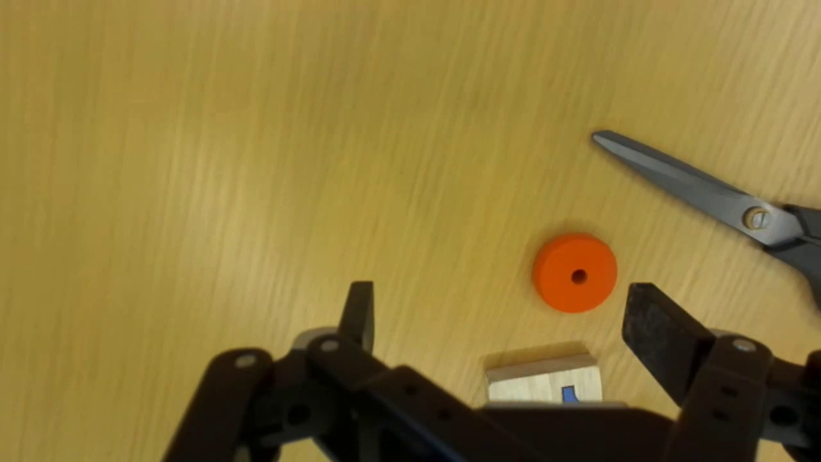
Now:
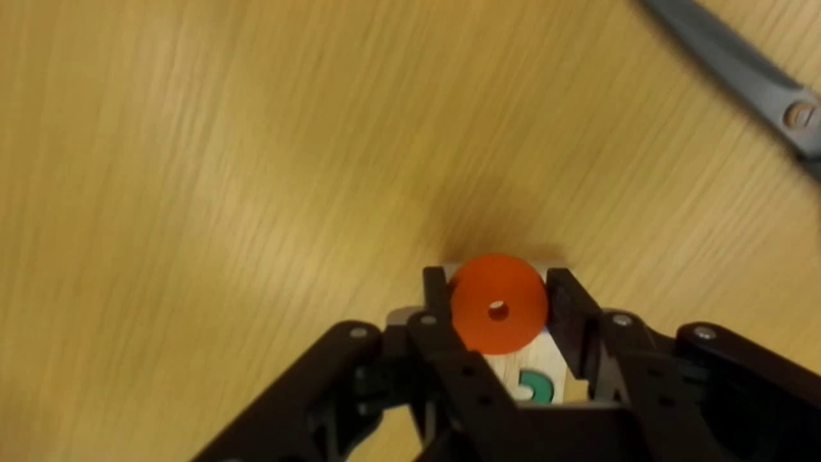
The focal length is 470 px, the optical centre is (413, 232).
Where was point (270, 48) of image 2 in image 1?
[336, 223]
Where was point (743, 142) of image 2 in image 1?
[716, 241]
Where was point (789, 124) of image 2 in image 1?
[747, 225]
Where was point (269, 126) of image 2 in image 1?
[338, 278]
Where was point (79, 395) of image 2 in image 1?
out of view
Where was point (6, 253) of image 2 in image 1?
[140, 398]
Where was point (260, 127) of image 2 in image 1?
[332, 279]
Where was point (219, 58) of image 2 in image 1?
[299, 235]
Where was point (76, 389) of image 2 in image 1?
out of view
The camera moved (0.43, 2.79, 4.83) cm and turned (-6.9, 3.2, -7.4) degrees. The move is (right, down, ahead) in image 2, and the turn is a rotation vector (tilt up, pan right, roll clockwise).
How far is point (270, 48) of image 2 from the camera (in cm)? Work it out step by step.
In image 1: (336, 223)
Lens distortion: small
Without the rotation = (336, 223) rotated by (6.9, -3.2, 7.4) degrees = (313, 154)
Parallax in y = 154 - 48 = 106 px
Pixels from centre = 154 - 232 = -78 px
Depth = (focal length * move down - pixels from centre * move ahead) / parallax = (470 * 2.79 - (-78) * 4.83) / 106 = (1311.3 - (-376.74)) / 106 = 1688.04 / 106 = 15.9 cm
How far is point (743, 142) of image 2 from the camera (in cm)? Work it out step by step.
In image 1: (716, 241)
Lens distortion: small
Without the rotation = (716, 241) rotated by (6.9, -3.2, 7.4) degrees = (680, 221)
Parallax in y = 221 - 142 = 79 px
Pixels from centre = 221 - 232 = -11 px
Depth = (focal length * move down - pixels from centre * move ahead) / parallax = (470 * 2.79 - (-11) * 4.83) / 79 = (1311.3 - (-53.13)) / 79 = 1364.43 / 79 = 17.3 cm
